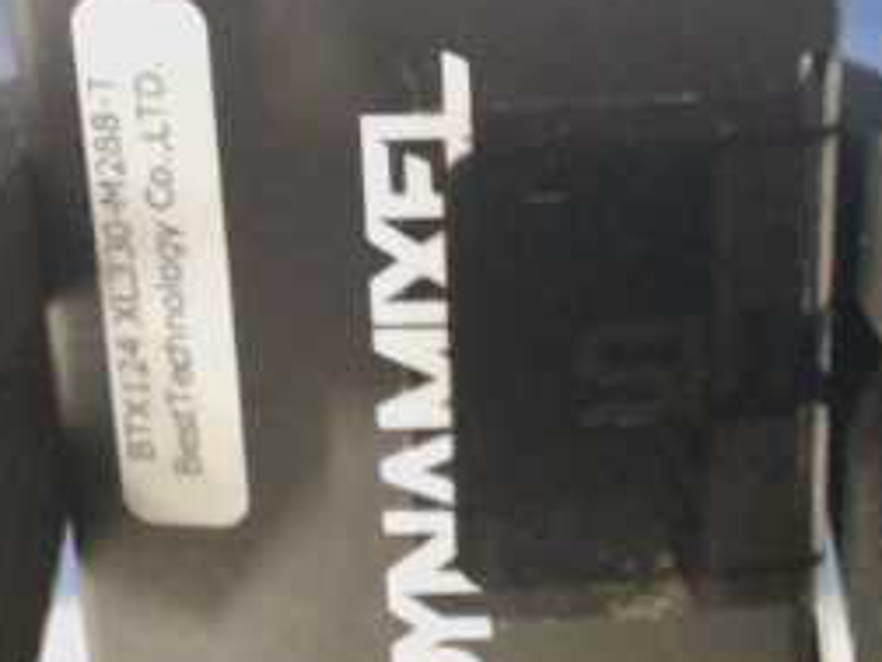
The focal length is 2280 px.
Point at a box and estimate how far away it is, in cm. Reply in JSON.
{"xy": [432, 33], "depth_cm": 12.3}
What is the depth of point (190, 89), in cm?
12.6
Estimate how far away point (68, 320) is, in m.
0.134
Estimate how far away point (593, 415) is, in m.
0.131
